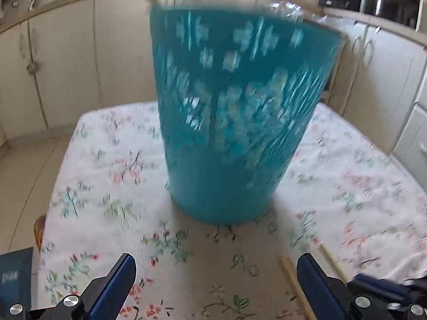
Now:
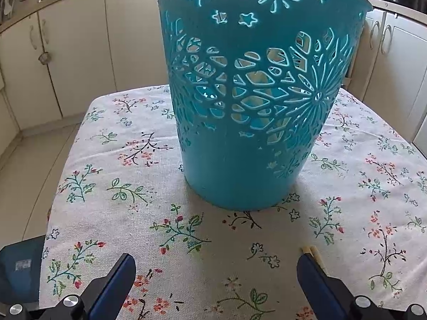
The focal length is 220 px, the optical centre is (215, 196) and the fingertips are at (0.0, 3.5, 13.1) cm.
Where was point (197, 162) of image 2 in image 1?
[183, 182]
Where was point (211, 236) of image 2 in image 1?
[196, 248]
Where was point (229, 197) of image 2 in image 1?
[212, 213]
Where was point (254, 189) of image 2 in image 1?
[234, 206]
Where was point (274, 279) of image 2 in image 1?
[254, 286]
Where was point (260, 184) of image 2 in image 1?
[240, 201]
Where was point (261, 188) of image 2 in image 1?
[241, 205]
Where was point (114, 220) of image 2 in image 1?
[107, 234]
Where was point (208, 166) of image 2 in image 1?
[193, 186]
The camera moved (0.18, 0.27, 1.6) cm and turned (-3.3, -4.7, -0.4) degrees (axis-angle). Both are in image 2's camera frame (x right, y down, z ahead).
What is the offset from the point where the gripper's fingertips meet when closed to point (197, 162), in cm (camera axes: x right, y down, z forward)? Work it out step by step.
In image 1: (183, 182)
Lens distortion: small
Without the rotation = (183, 182) rotated by (3.3, 4.7, 0.4) degrees = (201, 169)
Parallax in y = 169 - 162 = 7 px, too small to triangulate
Depth ≈ 14.5 cm
Right of the camera = (x - centre x) * depth / focal length = (197 - 215) * 14.5 / 220 = -1.2 cm
Down from the camera = (y - centre y) * depth / focal length = (162 - 196) * 14.5 / 220 = -2.2 cm
Offset = (right, down, depth) - fingertips = (-1.2, -2.2, 14.5) - (0.0, 3.5, 13.1) = (-1.2, -5.7, 1.4) cm
Would the fingertips close on that exact spot? no
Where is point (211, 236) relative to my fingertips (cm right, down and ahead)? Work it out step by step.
In image 1: (196, 248)
Lens distortion: small
Without the rotation = (196, 248) rotated by (3.3, 4.7, 0.4) degrees = (214, 235)
Parallax in x = 214 - 211 = 3 px, too small to triangulate
Depth ≈ 15.1 cm
Right of the camera = (x - centre x) * depth / focal length = (211 - 215) * 15.1 / 220 = -0.3 cm
Down from the camera = (y - centre y) * depth / focal length = (236 - 196) * 15.1 / 220 = 2.7 cm
Offset = (right, down, depth) - fingertips = (-0.3, 2.7, 15.1) - (0.0, 3.5, 13.1) = (-0.3, -0.8, 2.0) cm
Would the fingertips close on that exact spot? no
